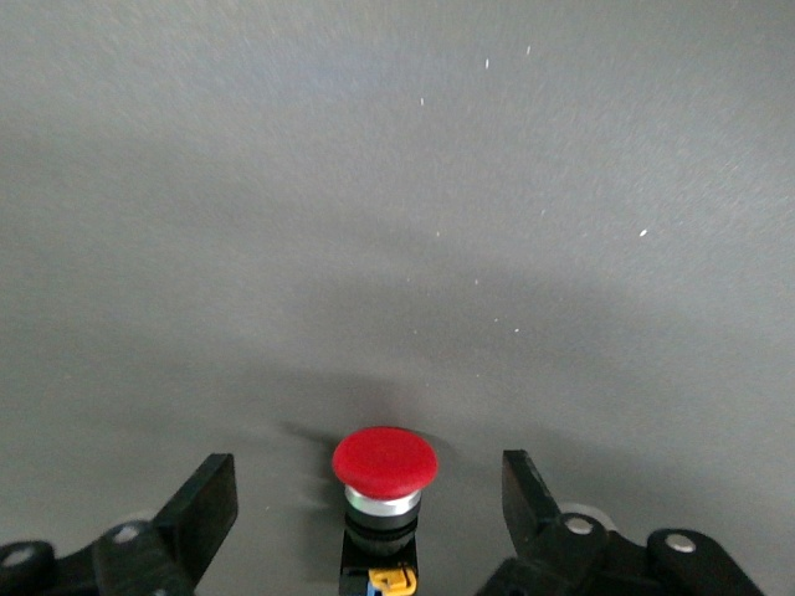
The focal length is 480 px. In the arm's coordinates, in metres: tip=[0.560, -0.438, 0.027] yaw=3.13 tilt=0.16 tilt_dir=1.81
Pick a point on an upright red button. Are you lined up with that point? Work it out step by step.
Upright red button: at (384, 461)
Where the gripper would land: (371, 475)
Gap right in the picture ≈ 0.005 m
Gap up in the picture ≈ 0.001 m
Picture right, in the arm's axes = (cos(yaw), sin(yaw)) = (cos(3.13), sin(3.13)) = (-1.000, 0.012)
Picture up, in the arm's axes = (-sin(yaw), cos(yaw)) = (-0.012, -1.000)
Move = gap right × picture right + gap up × picture up = 0.005 × (-1.000, 0.012) + 0.001 × (-0.012, -1.000) = (-0.005, -0.001) m
Target = tip + move = (0.560, -0.438) + (-0.005, -0.001) = (0.555, -0.439) m
Length of the move = √((-0.005)² + (-0.001)²) = 0.005 m
Lined up (within 0.02 m)? 0.005 < 0.02, so yes
